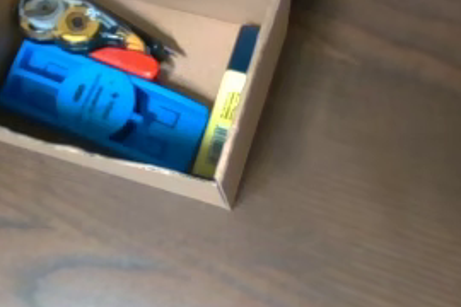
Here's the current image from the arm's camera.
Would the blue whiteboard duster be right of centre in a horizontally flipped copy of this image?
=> yes
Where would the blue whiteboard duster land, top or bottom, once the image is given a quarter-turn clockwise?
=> top
